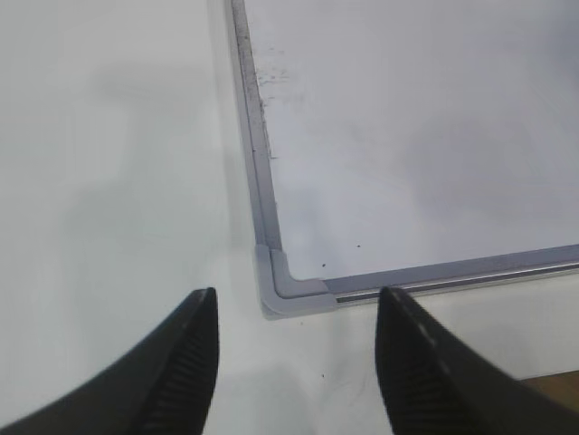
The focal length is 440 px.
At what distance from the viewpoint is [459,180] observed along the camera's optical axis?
0.321 metres

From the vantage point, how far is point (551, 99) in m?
0.350

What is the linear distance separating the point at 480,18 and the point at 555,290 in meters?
0.231

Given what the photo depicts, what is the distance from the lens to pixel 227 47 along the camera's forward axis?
0.370 m

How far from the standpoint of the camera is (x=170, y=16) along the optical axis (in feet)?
1.259

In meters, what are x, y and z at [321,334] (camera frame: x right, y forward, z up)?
(0.020, 0.282, -0.084)

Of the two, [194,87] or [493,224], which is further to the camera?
[194,87]

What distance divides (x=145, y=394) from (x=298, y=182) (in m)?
0.253

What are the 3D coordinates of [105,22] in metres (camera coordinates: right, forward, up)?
(-0.156, 0.380, 0.153)

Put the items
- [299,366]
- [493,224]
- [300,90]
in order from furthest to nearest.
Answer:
[300,90] > [493,224] > [299,366]

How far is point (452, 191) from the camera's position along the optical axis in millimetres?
318

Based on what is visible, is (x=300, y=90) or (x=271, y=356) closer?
(x=271, y=356)

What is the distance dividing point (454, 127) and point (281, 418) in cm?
23.7

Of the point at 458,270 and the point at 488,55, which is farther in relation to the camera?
the point at 488,55

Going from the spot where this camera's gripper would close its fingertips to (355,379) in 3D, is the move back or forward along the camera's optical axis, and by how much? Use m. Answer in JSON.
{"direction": "forward", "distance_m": 0.152}

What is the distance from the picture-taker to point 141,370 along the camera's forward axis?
7.9 cm

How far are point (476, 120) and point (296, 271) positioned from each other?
18.2 centimetres

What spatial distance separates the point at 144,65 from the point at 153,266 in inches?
6.65

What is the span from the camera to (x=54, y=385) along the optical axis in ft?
0.878

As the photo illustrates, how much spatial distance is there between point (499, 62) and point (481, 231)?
0.151m

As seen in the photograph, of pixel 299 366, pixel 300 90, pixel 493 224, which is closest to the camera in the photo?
pixel 299 366

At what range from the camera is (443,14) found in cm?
38.3

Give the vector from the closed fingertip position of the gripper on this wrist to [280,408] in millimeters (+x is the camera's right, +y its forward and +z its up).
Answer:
(-8, 145, -90)

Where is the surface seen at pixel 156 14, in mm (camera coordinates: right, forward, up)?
(-114, 384, 160)

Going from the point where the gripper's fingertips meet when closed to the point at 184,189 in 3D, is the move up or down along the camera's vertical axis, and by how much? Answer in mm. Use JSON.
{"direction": "up", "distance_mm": 41}

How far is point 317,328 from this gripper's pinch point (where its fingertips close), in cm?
17.1

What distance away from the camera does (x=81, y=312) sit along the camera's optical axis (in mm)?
285
